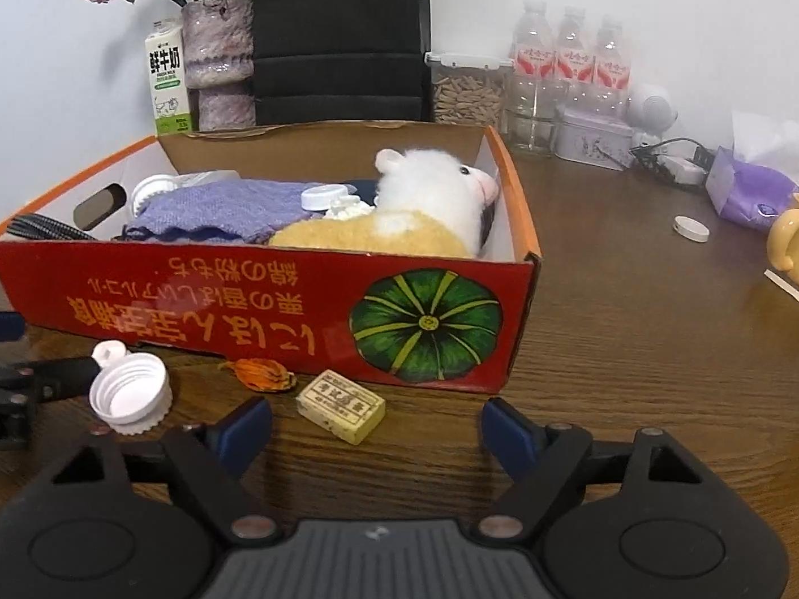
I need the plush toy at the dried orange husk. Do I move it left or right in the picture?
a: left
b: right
a
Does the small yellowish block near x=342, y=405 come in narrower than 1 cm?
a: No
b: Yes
a
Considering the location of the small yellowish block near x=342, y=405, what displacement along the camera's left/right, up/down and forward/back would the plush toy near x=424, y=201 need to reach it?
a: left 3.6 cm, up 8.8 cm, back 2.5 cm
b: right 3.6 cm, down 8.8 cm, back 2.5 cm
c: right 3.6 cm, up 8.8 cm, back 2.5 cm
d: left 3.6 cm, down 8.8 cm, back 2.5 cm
d
